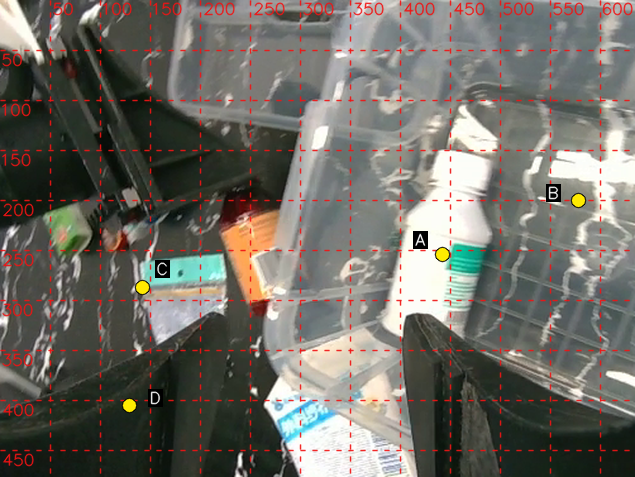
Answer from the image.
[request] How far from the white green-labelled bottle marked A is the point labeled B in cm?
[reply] The distance is about 7.9 centimeters.
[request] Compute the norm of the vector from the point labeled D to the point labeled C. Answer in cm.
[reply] Looks like 37.5 centimeters.
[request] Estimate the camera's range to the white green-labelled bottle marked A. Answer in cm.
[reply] It's 24.8 centimeters away.
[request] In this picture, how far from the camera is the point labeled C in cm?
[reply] It's about 43.3 centimeters away.
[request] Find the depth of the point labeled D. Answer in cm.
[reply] Depth: 7.8 centimeters.
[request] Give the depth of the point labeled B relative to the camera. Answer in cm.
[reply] Roughly 25.3 centimeters.
